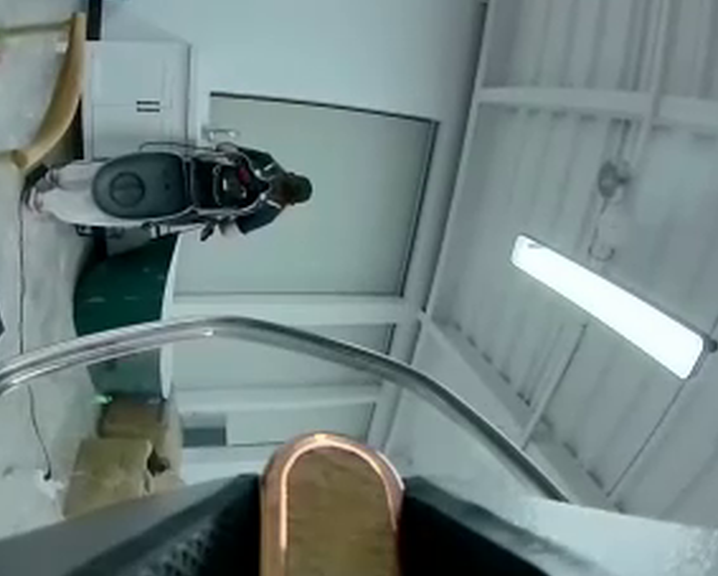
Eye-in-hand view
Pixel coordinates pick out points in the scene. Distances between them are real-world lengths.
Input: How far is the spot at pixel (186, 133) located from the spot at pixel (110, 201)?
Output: About 0.6m
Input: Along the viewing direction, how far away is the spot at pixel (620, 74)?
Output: About 1.7m
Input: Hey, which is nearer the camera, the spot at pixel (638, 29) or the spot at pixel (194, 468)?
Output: The spot at pixel (638, 29)
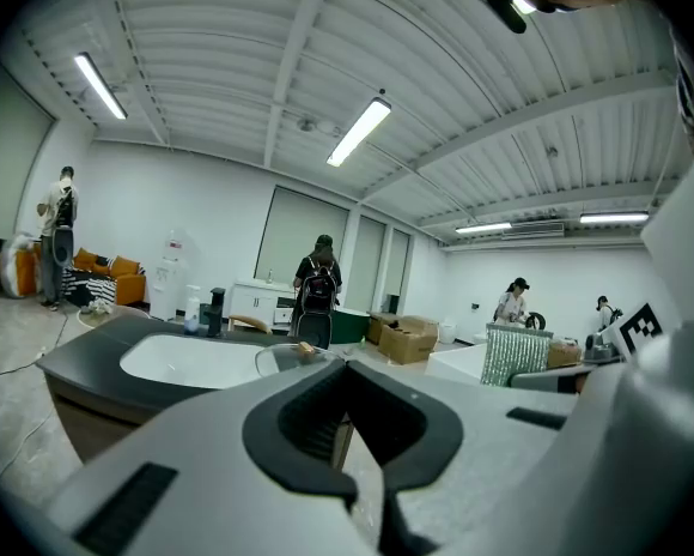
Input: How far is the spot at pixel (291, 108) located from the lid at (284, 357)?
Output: About 2.5m
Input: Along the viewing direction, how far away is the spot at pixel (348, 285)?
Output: About 3.8m
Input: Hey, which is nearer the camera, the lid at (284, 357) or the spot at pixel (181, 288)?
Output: The lid at (284, 357)
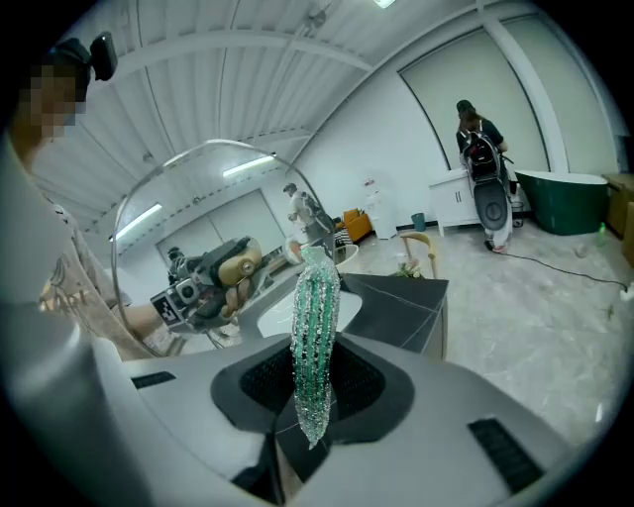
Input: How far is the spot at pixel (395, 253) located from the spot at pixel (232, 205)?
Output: About 4.4m
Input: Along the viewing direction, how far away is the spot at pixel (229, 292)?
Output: About 0.2m
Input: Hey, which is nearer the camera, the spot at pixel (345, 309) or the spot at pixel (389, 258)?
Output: The spot at pixel (345, 309)
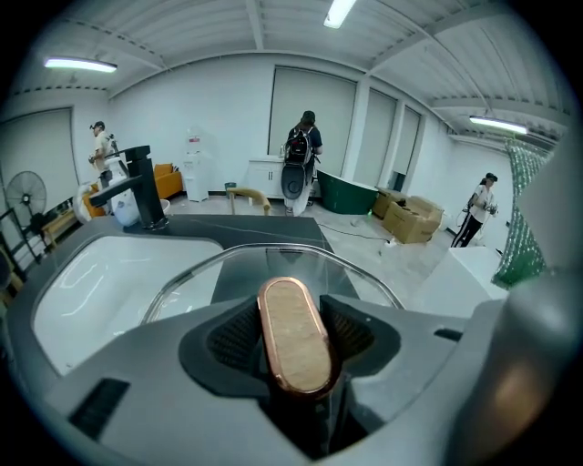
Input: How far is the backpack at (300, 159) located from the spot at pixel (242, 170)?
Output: About 1.4m
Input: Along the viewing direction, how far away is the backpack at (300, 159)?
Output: About 1.6m
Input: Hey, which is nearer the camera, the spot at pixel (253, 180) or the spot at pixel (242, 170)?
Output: The spot at pixel (253, 180)
